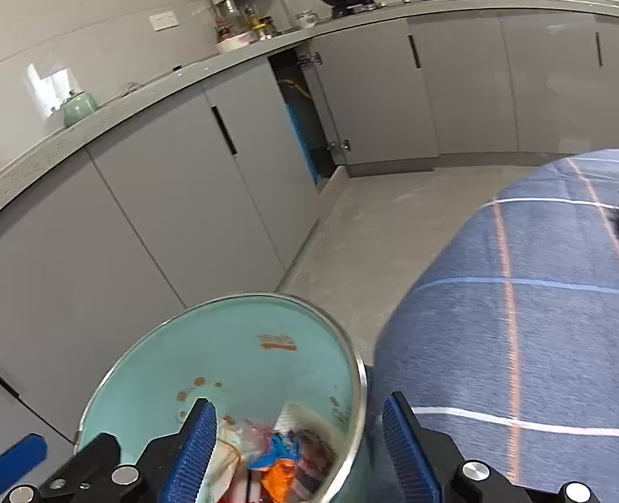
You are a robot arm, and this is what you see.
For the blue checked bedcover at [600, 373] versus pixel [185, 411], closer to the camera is the blue checked bedcover at [600, 373].
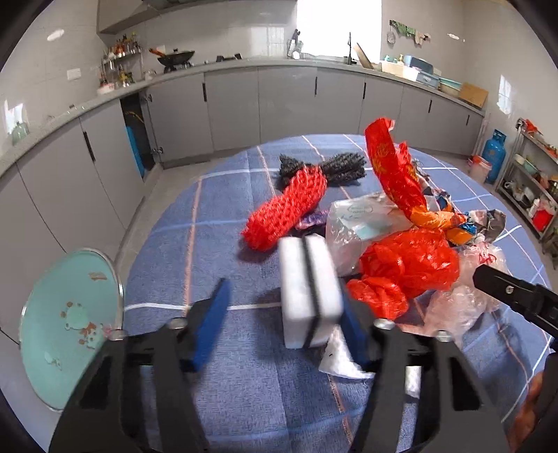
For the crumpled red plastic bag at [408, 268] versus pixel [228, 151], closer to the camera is the crumpled red plastic bag at [408, 268].
